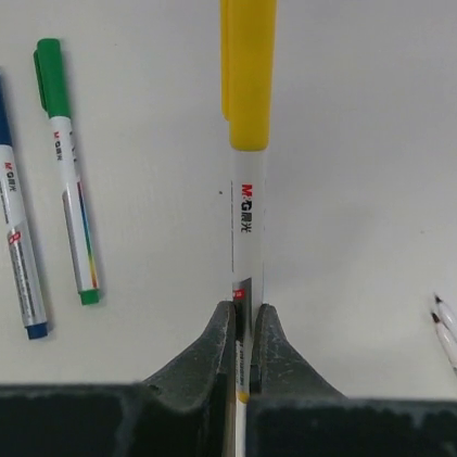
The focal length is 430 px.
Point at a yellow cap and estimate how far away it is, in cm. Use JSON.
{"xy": [246, 21], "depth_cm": 9.7}
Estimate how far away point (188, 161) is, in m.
0.243
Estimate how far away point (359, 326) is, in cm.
26.3
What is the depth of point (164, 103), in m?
0.241
